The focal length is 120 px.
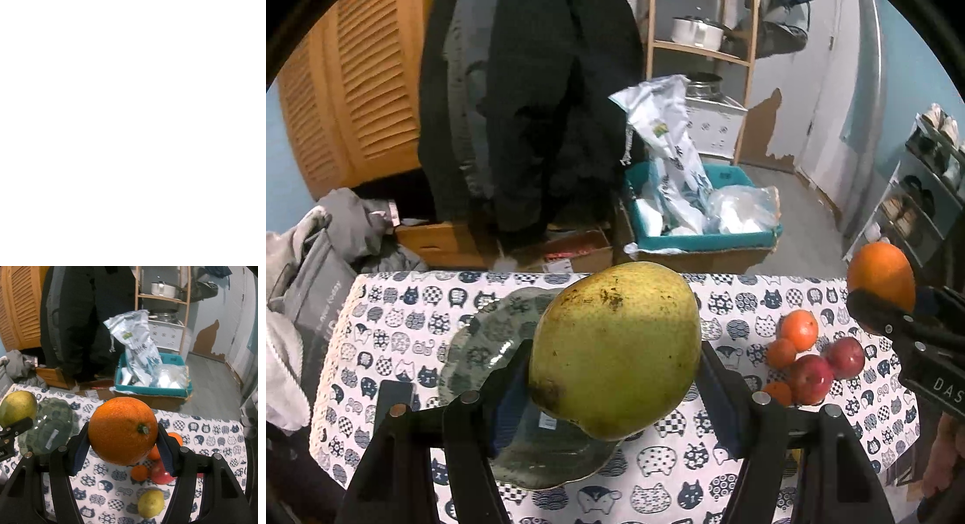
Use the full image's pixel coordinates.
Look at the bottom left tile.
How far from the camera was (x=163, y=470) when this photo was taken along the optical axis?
23.7 centimetres

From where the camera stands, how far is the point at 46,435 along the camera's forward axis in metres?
0.335

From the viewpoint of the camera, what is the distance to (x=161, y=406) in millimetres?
580

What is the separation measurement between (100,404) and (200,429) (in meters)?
0.343

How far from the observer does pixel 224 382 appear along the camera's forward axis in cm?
109.5

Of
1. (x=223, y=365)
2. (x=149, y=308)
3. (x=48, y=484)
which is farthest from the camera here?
(x=223, y=365)

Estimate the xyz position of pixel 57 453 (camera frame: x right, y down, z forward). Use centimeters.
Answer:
(-4.5, 3.8, 6.2)

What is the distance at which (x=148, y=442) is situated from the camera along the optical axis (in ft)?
0.285

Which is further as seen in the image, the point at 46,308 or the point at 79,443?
the point at 46,308

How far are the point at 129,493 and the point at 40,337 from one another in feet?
2.711

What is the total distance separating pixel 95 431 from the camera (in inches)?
3.47

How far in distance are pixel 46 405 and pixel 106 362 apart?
38.2 centimetres

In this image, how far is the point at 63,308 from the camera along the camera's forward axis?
14.81 inches

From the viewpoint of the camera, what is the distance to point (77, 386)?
0.980 meters

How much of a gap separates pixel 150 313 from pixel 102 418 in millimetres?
820

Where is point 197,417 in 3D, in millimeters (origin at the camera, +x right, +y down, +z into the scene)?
(239, 77, 373)

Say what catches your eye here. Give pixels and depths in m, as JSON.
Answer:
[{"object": "orange", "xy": [123, 430], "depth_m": 0.083}]

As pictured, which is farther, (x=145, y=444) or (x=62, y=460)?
(x=145, y=444)
